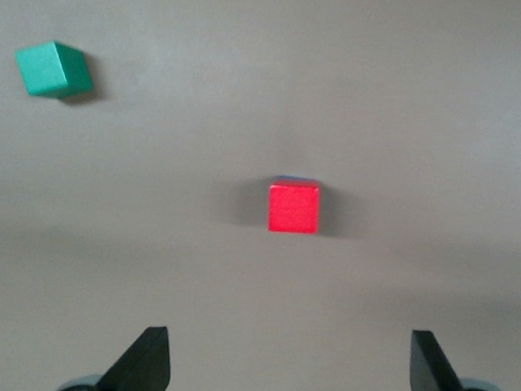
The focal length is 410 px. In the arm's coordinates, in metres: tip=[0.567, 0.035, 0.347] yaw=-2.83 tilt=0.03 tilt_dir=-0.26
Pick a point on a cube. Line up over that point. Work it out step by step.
Cube: at (52, 66)
Where the gripper would land: (314, 219)
Error right in the image ≈ -0.287 m
Error up in the image ≈ 0.169 m
Image right, in the arm's axes = (cos(yaw), sin(yaw)) = (cos(-2.83), sin(-2.83)) = (-0.952, -0.307)
Image up, in the arm's axes = (-sin(yaw), cos(yaw)) = (0.307, -0.952)
Move = error right × image right + error up × image up = -0.287 × (-0.952, -0.307) + 0.169 × (0.307, -0.952) = (0.325, -0.073) m
Target = tip + move = (0.567, 0.035) + (0.325, -0.073) = (0.892, -0.038) m
Length of the move = √(0.325² + (-0.073)²) = 0.333 m
Already lined up (within 0.02 m)? 0.333 ≥ 0.02, so no
